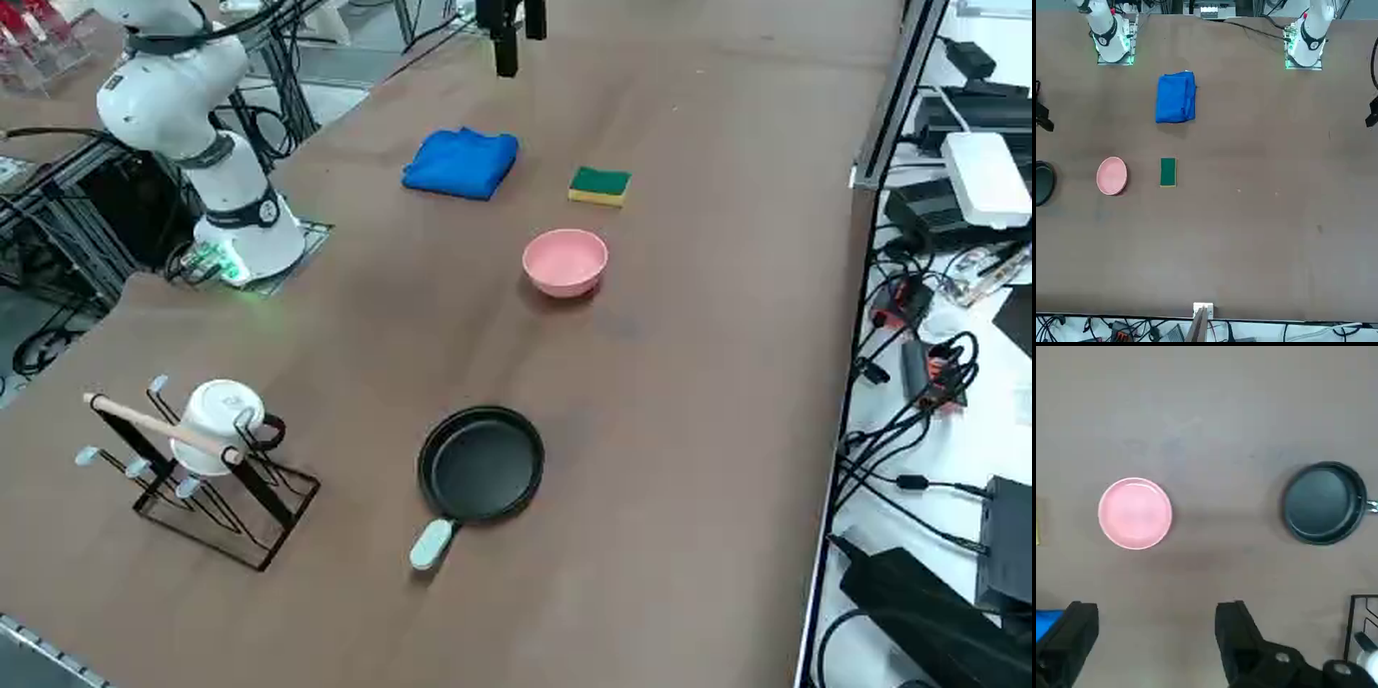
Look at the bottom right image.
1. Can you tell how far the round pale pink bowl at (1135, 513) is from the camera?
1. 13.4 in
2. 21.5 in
2. 21.5 in
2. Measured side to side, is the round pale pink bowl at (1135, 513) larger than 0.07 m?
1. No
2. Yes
2. Yes
